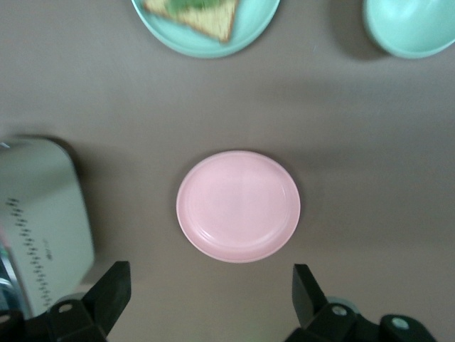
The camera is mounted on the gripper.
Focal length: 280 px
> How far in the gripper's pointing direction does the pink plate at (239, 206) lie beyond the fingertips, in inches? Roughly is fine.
12 inches
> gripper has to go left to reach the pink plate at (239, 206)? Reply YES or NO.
NO
